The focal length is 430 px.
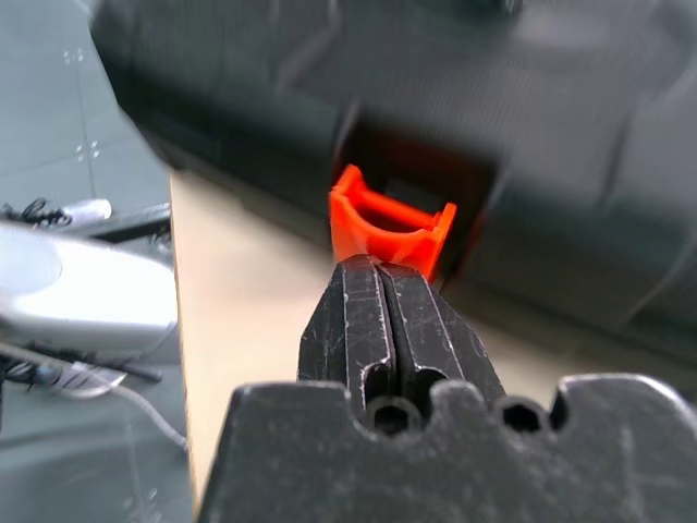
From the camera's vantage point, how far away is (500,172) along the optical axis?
0.094 meters

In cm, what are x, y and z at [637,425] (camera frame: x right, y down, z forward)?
(3.0, 1.8, 4.5)

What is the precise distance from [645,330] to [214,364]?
120mm

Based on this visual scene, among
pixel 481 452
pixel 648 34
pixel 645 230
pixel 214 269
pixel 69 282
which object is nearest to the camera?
pixel 481 452

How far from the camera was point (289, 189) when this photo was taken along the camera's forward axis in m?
0.127

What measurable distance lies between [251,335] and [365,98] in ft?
0.270

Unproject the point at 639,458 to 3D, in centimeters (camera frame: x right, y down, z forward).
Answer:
(2.9, 2.0, 4.2)

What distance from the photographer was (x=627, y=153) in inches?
3.71

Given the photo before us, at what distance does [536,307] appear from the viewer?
0.113 meters

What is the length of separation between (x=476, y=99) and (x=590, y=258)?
0.045m

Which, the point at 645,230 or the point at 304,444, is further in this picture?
the point at 645,230

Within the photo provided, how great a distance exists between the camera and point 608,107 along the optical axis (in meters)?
0.102

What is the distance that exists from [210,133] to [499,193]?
0.084 metres

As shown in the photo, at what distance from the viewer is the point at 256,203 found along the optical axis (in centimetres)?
15.2

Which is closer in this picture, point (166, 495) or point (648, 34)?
point (648, 34)

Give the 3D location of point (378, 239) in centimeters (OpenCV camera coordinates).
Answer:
(0.7, -0.4, 9.4)

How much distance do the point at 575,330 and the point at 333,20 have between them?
0.345 feet

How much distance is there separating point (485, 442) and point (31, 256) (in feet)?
1.167

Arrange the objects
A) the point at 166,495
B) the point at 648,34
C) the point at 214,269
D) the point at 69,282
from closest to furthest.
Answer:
the point at 648,34
the point at 214,269
the point at 69,282
the point at 166,495

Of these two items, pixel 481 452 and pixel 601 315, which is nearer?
pixel 481 452

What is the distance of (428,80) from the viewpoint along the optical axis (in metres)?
0.107

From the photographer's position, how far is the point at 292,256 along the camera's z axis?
0.154m

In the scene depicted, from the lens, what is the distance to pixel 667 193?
0.089m
